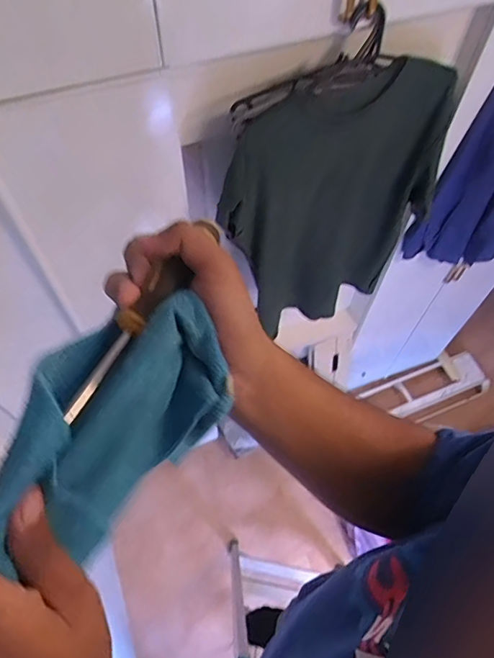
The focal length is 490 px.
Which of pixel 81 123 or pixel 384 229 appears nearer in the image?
pixel 81 123

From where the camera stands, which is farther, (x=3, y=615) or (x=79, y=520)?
(x=79, y=520)

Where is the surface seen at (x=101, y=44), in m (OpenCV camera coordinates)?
(-0.224, -0.440, 0.757)

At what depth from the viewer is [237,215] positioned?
1.015 metres

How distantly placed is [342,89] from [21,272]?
0.713 metres

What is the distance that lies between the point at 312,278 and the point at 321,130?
0.459 meters

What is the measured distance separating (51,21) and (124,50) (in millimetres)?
135

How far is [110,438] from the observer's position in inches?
11.45

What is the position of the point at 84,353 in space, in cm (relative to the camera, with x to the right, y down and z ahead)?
(-10.2, 1.6, 30.9)

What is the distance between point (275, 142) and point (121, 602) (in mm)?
1837

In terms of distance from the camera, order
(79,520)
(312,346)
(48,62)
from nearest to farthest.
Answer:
(79,520)
(48,62)
(312,346)

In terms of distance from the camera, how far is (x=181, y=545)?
218.7 centimetres

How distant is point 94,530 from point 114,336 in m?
0.118

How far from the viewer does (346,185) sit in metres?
1.277

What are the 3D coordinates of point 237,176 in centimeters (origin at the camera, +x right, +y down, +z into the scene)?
(-1.9, -29.1, 93.5)

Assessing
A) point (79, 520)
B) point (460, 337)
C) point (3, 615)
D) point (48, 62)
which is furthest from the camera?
point (460, 337)

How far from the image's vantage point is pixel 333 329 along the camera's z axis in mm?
1977

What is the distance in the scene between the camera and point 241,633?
4.491 ft

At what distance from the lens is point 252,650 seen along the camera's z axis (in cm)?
134.9

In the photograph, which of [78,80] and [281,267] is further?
[281,267]

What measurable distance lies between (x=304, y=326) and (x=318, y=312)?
0.438 metres

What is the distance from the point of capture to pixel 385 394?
8.663ft

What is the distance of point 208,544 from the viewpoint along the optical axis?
227.6 cm
